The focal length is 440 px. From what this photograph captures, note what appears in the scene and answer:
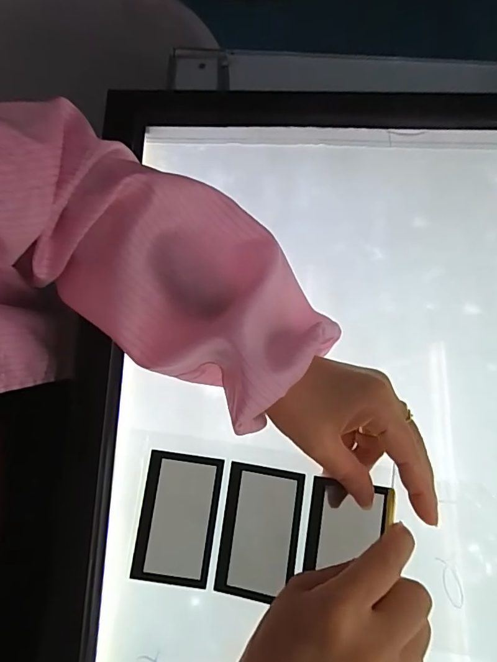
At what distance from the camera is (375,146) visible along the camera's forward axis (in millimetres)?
399

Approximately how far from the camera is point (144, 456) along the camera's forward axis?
309mm

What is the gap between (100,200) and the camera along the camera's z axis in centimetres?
28.2

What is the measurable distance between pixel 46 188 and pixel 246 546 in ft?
0.884

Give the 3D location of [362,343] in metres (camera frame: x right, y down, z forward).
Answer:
(0.092, 0.010, 0.353)

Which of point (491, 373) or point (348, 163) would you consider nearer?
point (491, 373)

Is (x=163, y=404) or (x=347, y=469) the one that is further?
(x=163, y=404)

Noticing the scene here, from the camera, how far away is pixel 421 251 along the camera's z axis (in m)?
0.371

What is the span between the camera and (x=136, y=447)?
311mm

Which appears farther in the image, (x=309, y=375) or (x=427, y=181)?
(x=427, y=181)

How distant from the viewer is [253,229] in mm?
305

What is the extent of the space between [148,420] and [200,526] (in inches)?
3.24

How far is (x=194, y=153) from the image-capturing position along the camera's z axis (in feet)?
1.301

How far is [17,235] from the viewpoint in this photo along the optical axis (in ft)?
0.904

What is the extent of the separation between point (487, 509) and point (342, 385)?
0.520 feet

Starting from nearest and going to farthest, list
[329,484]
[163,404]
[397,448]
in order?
[397,448]
[329,484]
[163,404]

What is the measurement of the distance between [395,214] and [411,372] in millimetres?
138

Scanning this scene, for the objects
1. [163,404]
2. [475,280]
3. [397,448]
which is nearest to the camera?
[397,448]

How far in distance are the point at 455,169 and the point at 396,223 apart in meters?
0.078

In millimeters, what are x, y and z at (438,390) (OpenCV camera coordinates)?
(148, 47, 341)

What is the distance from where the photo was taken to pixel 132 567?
0.972 feet

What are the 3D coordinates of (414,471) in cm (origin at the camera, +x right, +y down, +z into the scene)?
(9.5, 8.0, 25.0)

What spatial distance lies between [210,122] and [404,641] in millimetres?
412
